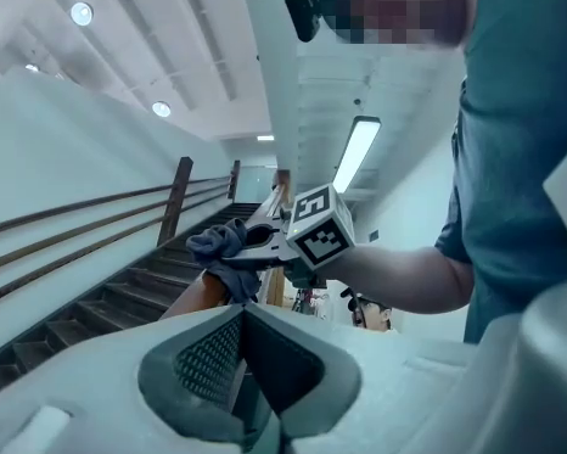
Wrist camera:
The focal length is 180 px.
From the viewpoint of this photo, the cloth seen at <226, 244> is 26 cm away.
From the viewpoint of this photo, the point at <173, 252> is 175 cm away.
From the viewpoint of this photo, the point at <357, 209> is 323 cm away.
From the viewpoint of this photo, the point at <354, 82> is 117 cm away.
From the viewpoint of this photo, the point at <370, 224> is 266 cm away.
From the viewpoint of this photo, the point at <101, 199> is 101 cm away.
